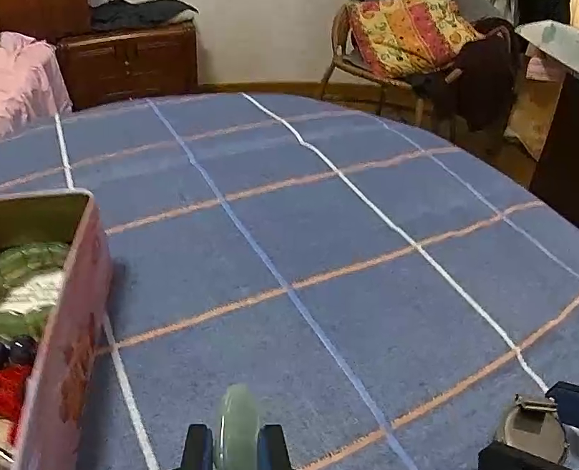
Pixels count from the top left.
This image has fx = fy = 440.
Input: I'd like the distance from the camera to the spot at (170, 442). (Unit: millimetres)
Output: It's roughly 152 mm from the lens.
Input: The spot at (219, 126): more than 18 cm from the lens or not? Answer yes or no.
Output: Yes.
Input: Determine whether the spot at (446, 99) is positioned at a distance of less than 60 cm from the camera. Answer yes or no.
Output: No.
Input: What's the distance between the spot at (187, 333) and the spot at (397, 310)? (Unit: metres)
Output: The distance is about 0.107 m.
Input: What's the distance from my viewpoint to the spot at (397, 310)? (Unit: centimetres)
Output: It's about 22.3 cm away.
